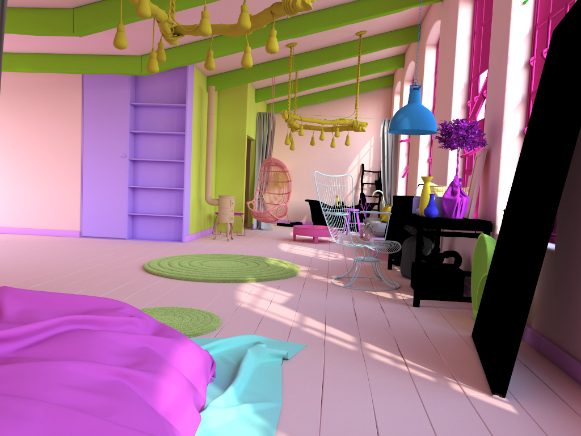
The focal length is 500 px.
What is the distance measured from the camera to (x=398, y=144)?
1160 centimetres

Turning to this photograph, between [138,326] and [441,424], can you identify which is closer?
[441,424]

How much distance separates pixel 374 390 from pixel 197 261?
4.01 metres

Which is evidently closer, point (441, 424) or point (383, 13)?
point (441, 424)

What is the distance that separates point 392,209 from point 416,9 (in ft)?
12.9

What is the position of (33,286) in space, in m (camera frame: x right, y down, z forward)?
(-2.42, 0.59, 4.74)

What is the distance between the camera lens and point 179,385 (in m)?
2.07

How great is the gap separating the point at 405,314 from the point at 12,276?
394 cm

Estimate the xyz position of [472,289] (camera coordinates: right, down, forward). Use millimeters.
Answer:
(1569, 564, 4343)

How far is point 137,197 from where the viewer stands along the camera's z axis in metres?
8.89

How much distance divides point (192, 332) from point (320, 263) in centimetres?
376

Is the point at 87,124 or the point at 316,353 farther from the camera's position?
the point at 87,124

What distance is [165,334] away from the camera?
8.19 feet

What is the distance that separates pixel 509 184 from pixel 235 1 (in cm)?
414

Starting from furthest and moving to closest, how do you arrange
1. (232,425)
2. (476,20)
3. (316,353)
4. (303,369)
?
(476,20)
(316,353)
(303,369)
(232,425)

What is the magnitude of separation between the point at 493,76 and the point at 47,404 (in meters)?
4.62

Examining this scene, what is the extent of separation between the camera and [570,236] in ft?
10.2

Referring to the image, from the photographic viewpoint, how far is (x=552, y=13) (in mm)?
4030

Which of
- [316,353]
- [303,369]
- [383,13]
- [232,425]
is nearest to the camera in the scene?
[232,425]

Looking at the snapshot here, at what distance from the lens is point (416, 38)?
926 cm

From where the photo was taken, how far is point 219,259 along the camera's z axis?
657 cm

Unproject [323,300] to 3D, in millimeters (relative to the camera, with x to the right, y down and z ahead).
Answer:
(310, 716, 4698)

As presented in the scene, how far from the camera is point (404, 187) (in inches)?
449
